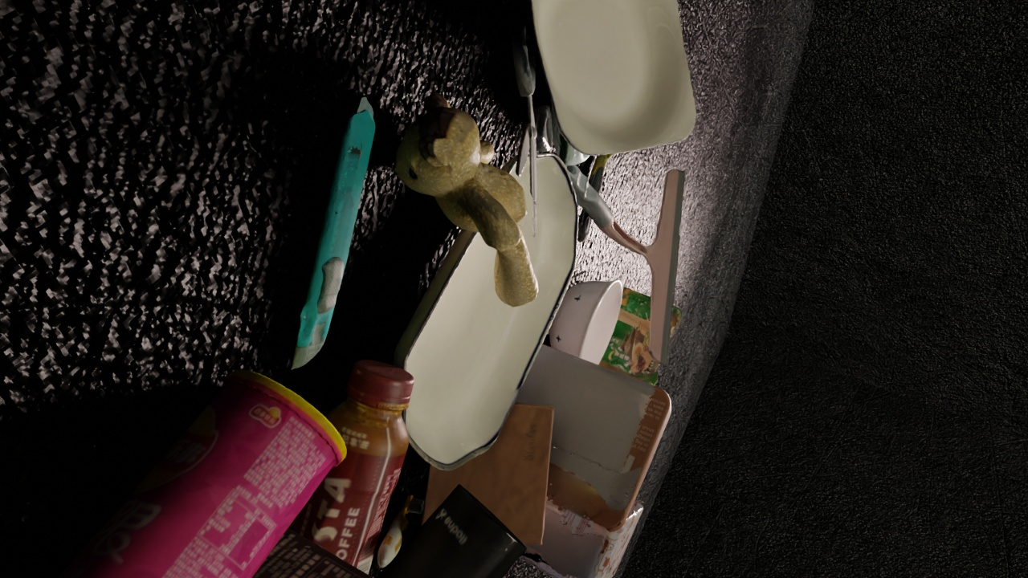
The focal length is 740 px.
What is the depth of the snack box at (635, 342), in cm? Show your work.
Edges: (649, 297), (621, 372)
Actual size across the view ≈ 11.1 cm
Size in pixels = √((649 − 621)² + (372 − 297)²) = 80 px
Depth = focal length × actual size / size in pixels = 740 × 11.1 / 80 = 102.7 cm
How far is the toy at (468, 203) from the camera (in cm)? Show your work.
Edges: (406, 131), (538, 291)
Actual size across the view ≈ 13.5 cm
Size in pixels = √((538 − 406)² + (291 − 131)²) = 207 px
Depth = focal length × actual size / size in pixels = 740 × 13.5 / 207 = 48.3 cm
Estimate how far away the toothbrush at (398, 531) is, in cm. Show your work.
Edges: (419, 498), (378, 568)
Actual size across the view ≈ 6.0 cm
Size in pixels = √((419 − 378)² + (568 − 498)²) = 81 px
Depth = focal length × actual size / size in pixels = 740 × 6.0 / 81 = 54.8 cm
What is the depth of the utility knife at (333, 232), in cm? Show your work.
Edges: (367, 100), (302, 367)
Actual size across the view ≈ 15.3 cm
Size in pixels = √((367 − 302)² + (367 − 100)²) = 275 px
Depth = focal length × actual size / size in pixels = 740 × 15.3 / 275 = 41.2 cm
